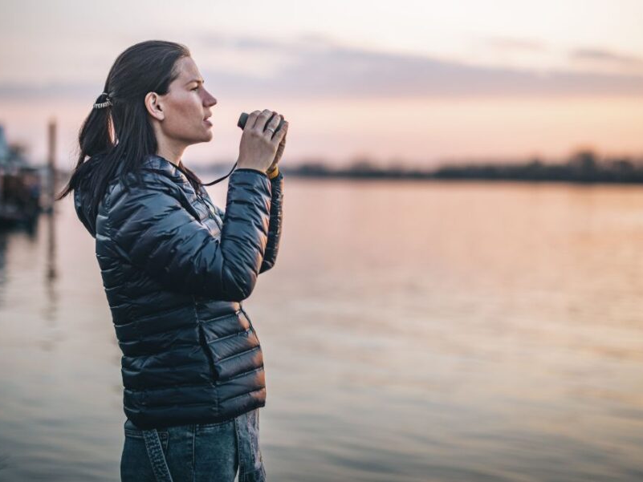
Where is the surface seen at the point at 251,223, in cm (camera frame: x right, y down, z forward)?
(-19, -5, 250)

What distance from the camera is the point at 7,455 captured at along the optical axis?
7703 mm

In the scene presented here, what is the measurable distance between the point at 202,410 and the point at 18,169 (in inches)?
2651

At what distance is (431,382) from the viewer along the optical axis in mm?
12282

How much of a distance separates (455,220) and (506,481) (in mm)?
64018

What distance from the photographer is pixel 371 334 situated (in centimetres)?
1666

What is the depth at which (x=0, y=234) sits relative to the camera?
4035cm

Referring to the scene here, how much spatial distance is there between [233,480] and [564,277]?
29.1m

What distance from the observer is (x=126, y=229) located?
8.16 feet

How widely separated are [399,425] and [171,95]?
25.4 ft

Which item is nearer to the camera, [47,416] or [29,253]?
[47,416]

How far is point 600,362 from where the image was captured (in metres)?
14.6

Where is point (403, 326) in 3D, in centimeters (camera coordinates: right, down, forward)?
(163, 171, 1790)

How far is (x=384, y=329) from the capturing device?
17.4 meters

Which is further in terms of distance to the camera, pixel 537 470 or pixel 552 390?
pixel 552 390

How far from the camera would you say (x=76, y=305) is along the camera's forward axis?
1869cm

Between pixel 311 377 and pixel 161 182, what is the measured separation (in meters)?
10.1

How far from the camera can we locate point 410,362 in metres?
13.9

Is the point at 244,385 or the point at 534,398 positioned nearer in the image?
the point at 244,385

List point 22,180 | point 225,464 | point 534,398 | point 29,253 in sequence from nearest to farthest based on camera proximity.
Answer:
point 225,464 → point 534,398 → point 29,253 → point 22,180

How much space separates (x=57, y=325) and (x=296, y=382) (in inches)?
223

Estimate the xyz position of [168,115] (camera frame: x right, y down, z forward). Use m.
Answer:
(-0.45, -0.37, 2.63)

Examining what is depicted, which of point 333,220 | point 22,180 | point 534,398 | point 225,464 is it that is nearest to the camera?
point 225,464
